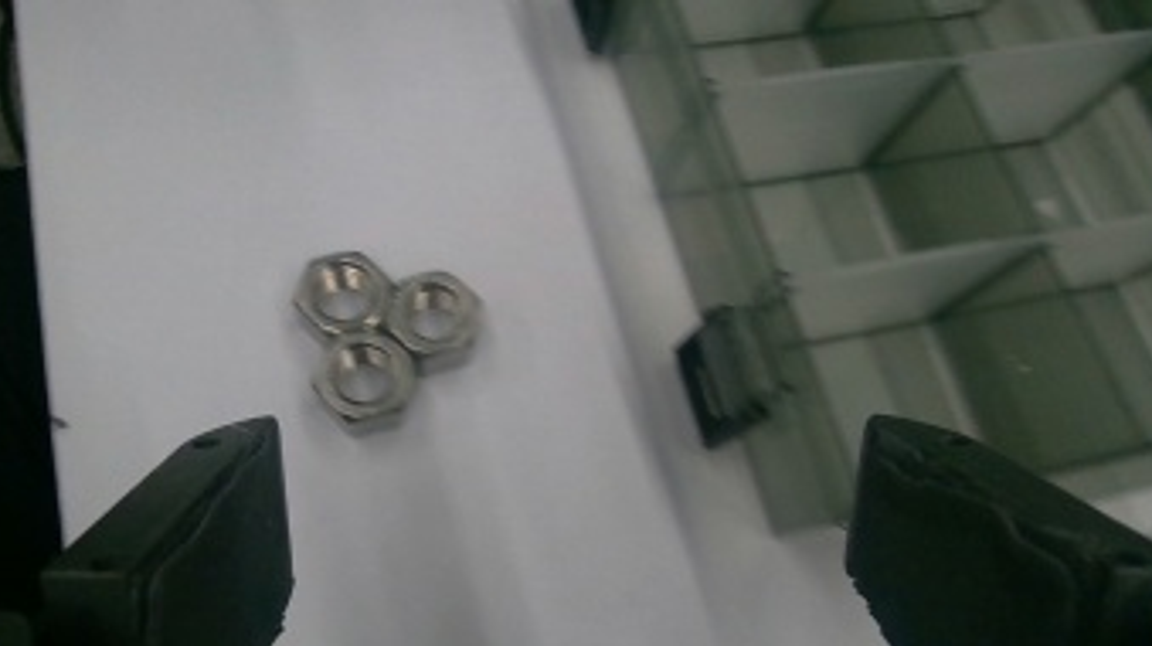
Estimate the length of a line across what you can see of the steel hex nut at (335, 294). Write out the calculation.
Physical span ≈ 2.2 cm
Edges: (297, 303), (387, 284)
Apparent span = √((387 − 297)² + (303 − 284)²) = 92 px
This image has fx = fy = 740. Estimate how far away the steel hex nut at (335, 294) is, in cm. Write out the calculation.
Depth = focal length × physical span ÷ apparent span = 740 × 2.2 ÷ 92 = 17.7 cm
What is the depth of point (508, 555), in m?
0.169
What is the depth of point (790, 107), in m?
0.175
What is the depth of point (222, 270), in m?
0.183
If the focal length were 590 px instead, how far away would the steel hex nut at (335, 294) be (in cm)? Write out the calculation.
Depth = focal length × physical span ÷ apparent span = 590 × 2.2 ÷ 92 = 14.1 cm
